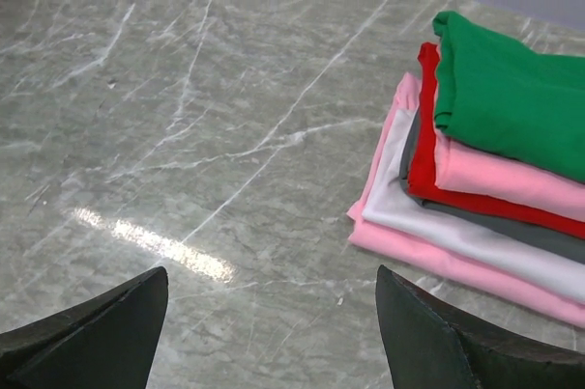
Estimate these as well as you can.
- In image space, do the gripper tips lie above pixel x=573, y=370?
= yes
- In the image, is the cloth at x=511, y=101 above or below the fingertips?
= above
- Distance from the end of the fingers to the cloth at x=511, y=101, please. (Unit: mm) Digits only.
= 241
